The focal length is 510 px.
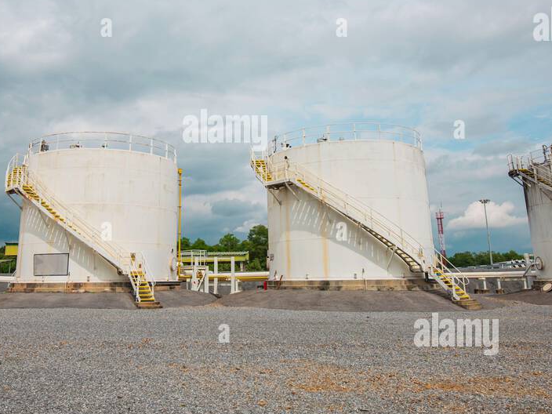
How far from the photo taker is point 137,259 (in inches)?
1085

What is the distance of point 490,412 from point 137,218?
77.9 feet

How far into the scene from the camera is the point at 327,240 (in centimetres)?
2723

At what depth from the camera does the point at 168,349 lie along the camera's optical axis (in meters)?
11.8

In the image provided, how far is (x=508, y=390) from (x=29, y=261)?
989 inches

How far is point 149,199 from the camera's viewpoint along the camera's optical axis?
28958 mm

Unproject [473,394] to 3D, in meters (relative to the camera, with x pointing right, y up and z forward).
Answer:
(2.81, -2.67, 7.96)

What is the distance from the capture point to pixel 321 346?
40.9ft

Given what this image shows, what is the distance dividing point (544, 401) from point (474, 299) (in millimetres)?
18876

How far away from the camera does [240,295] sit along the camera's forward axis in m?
28.1

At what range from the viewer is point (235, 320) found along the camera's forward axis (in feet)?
61.3

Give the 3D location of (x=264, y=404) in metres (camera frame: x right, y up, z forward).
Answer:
(-0.19, -2.66, 7.18)

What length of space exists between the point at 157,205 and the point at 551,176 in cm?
2336

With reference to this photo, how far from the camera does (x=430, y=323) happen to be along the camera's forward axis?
1803 cm

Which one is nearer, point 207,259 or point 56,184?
point 56,184

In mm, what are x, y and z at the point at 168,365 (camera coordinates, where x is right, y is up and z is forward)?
(-2071, -2988, 9793)

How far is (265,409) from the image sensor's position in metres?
6.94

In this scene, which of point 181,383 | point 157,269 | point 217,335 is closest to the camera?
point 181,383

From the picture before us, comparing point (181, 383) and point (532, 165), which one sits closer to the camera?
point (181, 383)

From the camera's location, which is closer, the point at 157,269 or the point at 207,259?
the point at 157,269

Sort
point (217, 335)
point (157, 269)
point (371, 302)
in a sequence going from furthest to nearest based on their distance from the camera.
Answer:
point (157, 269)
point (371, 302)
point (217, 335)

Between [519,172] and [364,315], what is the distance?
18932 mm

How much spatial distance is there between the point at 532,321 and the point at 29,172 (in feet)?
81.1
